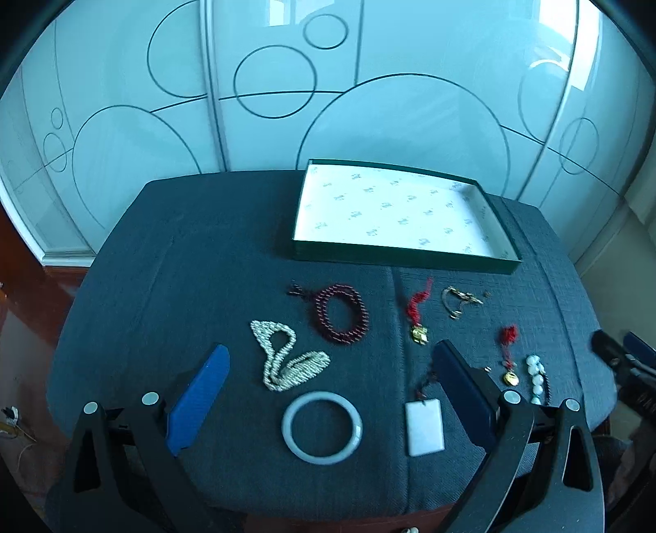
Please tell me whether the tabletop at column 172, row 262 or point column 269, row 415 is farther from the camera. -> The tabletop at column 172, row 262 is the farther one.
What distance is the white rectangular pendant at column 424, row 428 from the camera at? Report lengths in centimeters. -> I'd say 19.3 centimeters.
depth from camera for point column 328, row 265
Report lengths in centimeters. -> The depth is 31.0 centimeters.
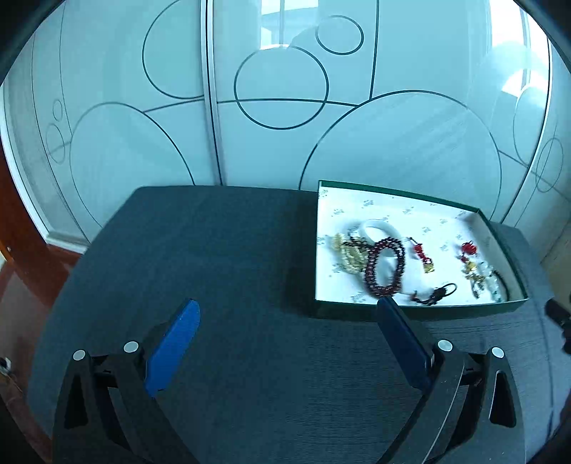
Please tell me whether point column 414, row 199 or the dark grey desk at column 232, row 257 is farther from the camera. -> Point column 414, row 199 is the farther one.
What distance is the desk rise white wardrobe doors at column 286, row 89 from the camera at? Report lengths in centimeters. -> I'd say 28.4 centimeters.
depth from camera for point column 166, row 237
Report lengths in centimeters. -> The depth is 28.0 centimeters.
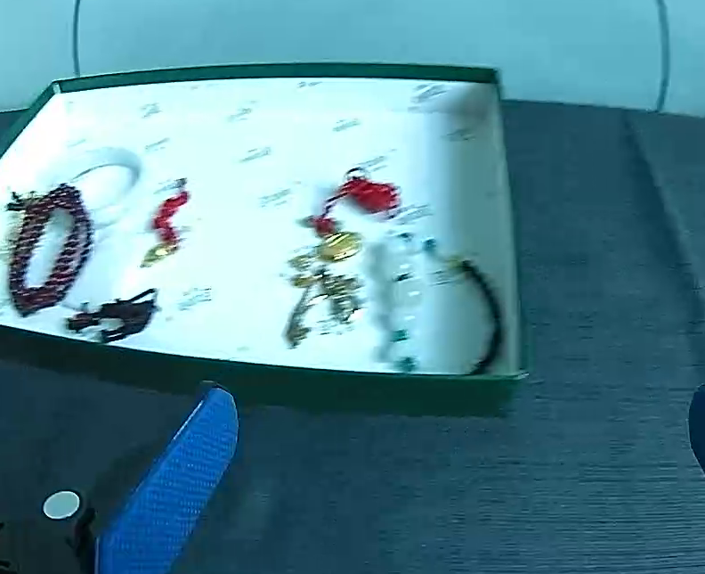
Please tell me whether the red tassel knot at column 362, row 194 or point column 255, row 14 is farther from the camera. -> Point column 255, row 14 is the farther one.
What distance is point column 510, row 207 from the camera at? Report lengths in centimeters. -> I'd say 24.1 centimeters.
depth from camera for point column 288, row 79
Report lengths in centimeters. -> The depth is 33.6 centimeters.
